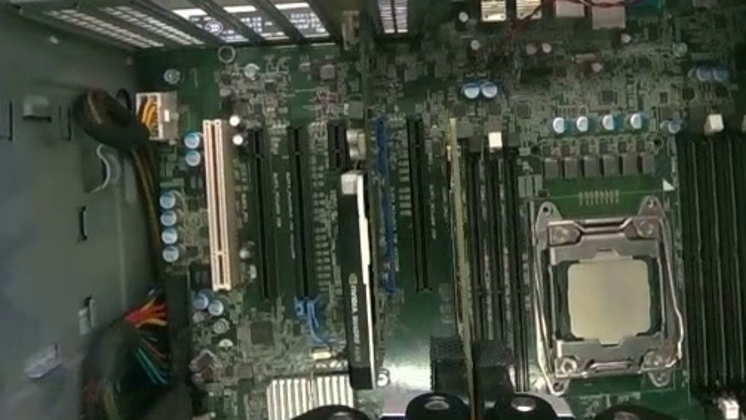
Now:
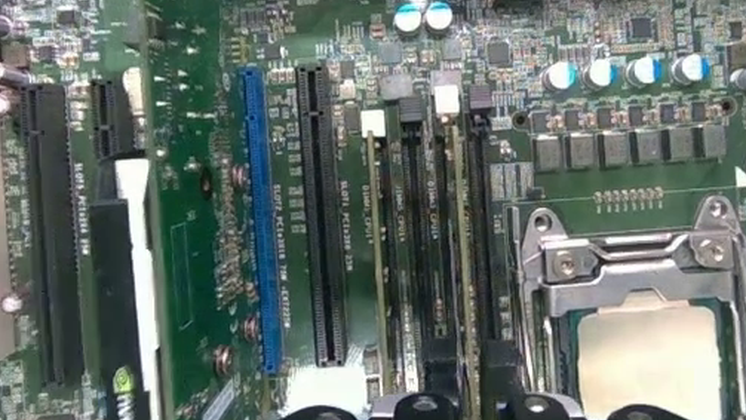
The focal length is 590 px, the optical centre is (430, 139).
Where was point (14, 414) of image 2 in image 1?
[236, 320]
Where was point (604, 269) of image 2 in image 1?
[583, 237]
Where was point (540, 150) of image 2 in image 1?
[546, 168]
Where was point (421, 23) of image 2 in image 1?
[479, 93]
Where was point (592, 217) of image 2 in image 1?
[576, 207]
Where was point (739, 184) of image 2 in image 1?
[664, 189]
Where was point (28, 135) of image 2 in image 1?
[254, 157]
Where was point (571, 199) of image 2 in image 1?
[564, 196]
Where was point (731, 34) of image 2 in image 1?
[661, 100]
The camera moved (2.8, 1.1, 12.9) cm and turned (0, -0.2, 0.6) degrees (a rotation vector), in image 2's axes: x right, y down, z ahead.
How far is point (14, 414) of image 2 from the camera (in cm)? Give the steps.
In image 1: (236, 320)
Lens distortion: small
With the camera's turn undone = (236, 320) rotated by (0, 0.2, -0.6) degrees = (240, 322)
Parallax in x = 240 - 14 = 226 px
Pixels from centre = 240 - 430 = -190 px
Depth = (focal length * move right - pixels from centre * move ahead) / parallax = (590 * 2.8 - (-190) * 12.9) / 226 = (1652 - (-2451)) / 226 = 4103 / 226 = 18.2 cm
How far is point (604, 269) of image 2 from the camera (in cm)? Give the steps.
In image 1: (583, 237)
Lens distortion: small
With the camera's turn undone = (583, 237) rotated by (0, 0.2, -0.6) degrees = (586, 235)
Parallax in y = 235 - 269 = -34 px
Pixels from centre = 235 - 139 = 96 px
Depth = (focal length * move down - pixels from centre * move ahead) / parallax = (590 * 1.1 - 96 * 12.9) / (-34) = (649 - 1238.4) / (-34) = -589.4 / (-34) = 17.3 cm
